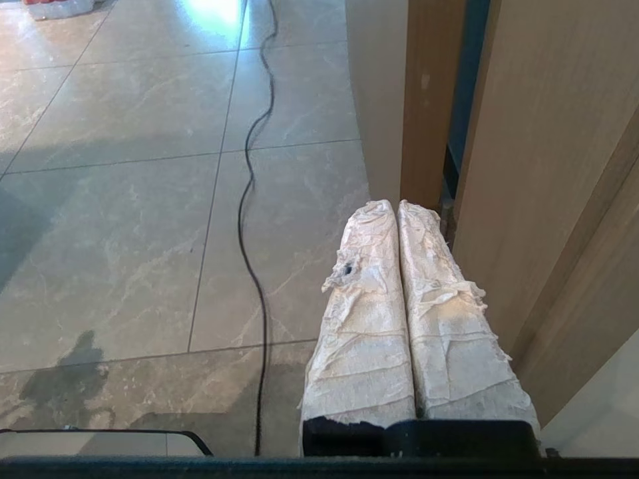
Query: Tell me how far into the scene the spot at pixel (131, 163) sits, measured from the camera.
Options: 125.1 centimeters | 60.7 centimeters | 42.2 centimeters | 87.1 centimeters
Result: 125.1 centimeters
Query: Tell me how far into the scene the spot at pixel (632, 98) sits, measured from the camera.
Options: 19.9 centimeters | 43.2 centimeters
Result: 19.9 centimeters
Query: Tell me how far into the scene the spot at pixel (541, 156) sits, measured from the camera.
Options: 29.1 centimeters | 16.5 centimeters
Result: 29.1 centimeters
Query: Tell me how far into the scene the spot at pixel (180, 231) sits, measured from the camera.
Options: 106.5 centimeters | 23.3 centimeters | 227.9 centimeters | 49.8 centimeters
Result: 106.5 centimeters
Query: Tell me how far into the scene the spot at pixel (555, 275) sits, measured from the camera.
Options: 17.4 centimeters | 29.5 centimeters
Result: 29.5 centimeters
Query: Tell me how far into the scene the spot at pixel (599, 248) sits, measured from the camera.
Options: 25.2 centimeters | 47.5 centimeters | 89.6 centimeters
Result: 25.2 centimeters
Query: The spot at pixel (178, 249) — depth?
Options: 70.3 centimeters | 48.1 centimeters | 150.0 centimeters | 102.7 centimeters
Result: 102.7 centimeters
